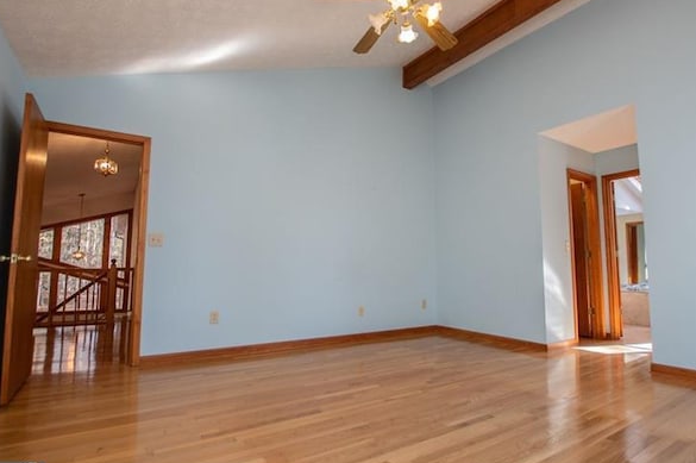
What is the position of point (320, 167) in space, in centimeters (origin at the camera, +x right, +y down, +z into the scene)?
(-30, -71, 435)

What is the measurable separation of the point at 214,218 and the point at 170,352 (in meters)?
1.25

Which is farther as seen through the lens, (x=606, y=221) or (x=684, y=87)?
(x=606, y=221)

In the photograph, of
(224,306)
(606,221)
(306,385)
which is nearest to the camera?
(306,385)

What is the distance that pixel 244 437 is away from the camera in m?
1.94

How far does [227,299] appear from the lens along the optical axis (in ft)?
12.2

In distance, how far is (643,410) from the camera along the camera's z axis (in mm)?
2264

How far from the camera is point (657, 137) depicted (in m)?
3.15

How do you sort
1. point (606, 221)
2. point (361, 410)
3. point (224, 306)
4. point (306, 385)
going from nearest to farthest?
point (361, 410) < point (306, 385) < point (224, 306) < point (606, 221)

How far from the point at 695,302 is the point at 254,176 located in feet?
12.6

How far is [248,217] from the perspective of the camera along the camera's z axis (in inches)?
153

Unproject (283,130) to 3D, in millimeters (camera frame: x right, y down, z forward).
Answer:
(-680, -1072, 4155)

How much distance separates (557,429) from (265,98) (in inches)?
147

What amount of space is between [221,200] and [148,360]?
1.53 metres

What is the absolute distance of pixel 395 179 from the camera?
4.93 m

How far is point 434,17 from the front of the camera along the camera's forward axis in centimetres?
262

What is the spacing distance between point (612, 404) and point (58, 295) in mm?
9360

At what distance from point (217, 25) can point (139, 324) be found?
2.49 metres

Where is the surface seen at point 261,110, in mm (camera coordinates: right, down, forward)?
(-895, -1252, 4049)

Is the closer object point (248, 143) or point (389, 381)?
point (389, 381)

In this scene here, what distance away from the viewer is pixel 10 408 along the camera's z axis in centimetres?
230

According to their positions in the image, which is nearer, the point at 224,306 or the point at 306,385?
the point at 306,385

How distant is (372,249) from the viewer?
183 inches
